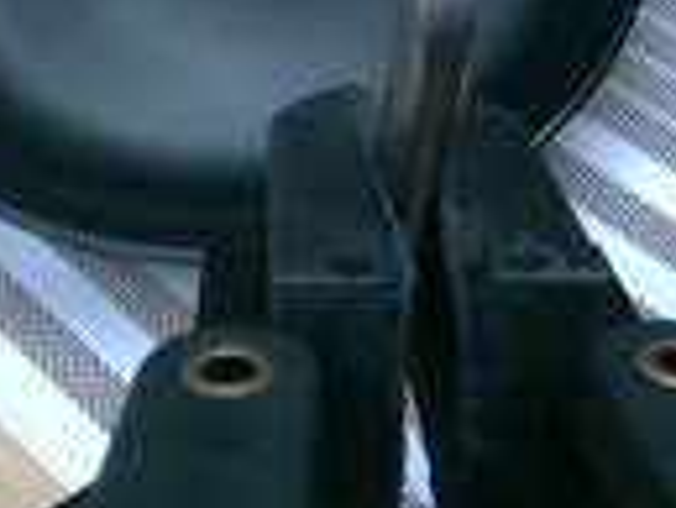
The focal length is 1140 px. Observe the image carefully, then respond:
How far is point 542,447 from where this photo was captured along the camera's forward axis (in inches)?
3.32

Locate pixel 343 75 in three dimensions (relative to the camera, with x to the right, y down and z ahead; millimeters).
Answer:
(1, -46, 286)

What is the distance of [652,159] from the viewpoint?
0.283 metres

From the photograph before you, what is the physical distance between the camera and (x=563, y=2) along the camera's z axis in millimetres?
284

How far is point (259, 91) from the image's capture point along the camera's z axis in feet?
0.935

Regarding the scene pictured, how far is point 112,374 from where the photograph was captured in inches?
10.34

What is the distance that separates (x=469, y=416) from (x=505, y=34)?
0.705 feet

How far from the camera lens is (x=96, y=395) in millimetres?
261

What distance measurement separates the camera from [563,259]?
0.266 feet

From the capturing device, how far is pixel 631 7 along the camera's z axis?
0.887 ft

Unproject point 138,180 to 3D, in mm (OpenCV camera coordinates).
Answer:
(-47, -18, 268)

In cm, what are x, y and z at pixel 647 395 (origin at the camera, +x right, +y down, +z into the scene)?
(1.8, 0.8, 7.0)

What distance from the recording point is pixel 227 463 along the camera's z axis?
0.209ft
